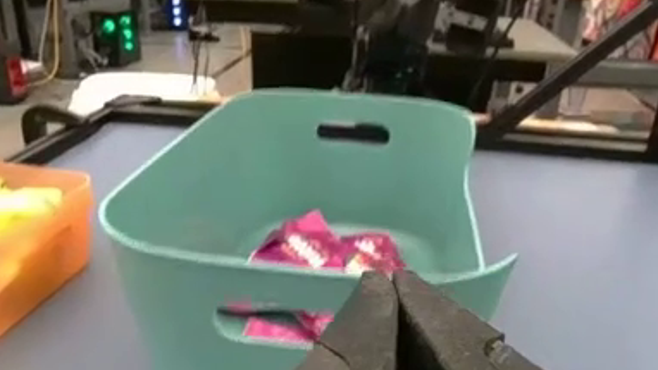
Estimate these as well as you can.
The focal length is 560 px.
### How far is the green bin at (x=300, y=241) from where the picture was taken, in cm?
44.1

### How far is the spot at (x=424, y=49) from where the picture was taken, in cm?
54.2

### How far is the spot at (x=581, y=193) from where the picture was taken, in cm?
60.9

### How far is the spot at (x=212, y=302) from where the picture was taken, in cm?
22.8

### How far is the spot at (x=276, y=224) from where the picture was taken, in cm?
48.3

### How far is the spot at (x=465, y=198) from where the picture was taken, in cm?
38.4

